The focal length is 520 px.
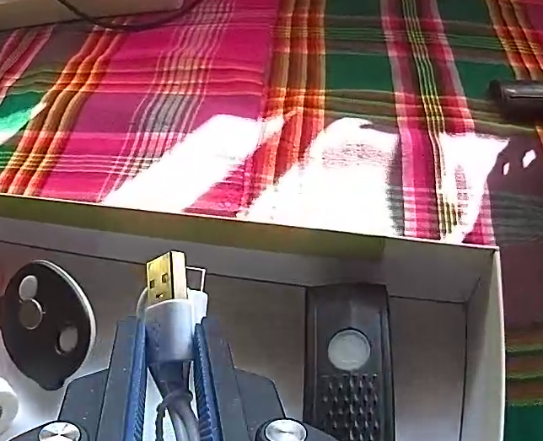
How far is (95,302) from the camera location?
191mm

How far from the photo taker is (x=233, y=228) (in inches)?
6.72

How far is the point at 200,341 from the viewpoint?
0.11 metres

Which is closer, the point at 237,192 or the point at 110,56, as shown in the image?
the point at 237,192

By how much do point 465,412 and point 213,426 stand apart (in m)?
0.11

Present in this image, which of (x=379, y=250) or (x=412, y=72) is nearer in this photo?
(x=379, y=250)

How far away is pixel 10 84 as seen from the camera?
0.966 ft

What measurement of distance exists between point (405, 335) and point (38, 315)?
12.7cm

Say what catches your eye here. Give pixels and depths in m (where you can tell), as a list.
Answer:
- coiled white USB cable [171, 321]
- plaid-covered table [379, 58]: 0.281 m

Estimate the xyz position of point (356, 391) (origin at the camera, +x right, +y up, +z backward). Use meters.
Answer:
(0.026, -0.049, -0.143)

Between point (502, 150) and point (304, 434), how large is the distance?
19.5cm

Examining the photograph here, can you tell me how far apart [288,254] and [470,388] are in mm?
78

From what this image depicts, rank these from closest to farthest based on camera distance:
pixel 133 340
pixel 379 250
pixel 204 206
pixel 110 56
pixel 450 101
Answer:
1. pixel 133 340
2. pixel 379 250
3. pixel 204 206
4. pixel 450 101
5. pixel 110 56

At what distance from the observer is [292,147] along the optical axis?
0.24 m

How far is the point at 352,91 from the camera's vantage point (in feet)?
0.86

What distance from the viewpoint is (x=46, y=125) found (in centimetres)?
26.1

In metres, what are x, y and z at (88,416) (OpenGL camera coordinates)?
(-0.031, -0.035, -0.082)

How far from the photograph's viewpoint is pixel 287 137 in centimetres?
24.2
